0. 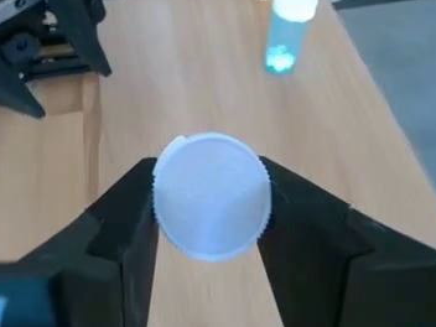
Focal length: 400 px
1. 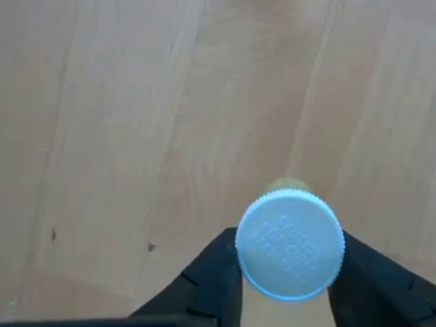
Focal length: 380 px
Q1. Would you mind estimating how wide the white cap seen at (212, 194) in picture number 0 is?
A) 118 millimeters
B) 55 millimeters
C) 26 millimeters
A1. C

